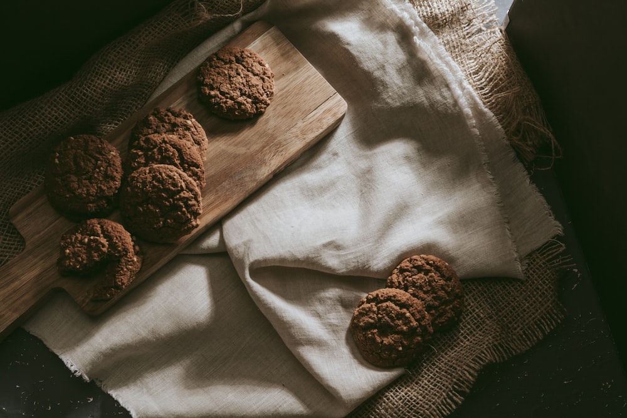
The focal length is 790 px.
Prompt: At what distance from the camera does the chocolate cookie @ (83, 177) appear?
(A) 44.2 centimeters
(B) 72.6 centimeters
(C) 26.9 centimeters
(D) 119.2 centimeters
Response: B

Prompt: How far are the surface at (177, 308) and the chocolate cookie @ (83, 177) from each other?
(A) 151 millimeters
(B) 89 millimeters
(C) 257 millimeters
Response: A

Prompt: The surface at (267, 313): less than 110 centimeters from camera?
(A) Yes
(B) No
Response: A

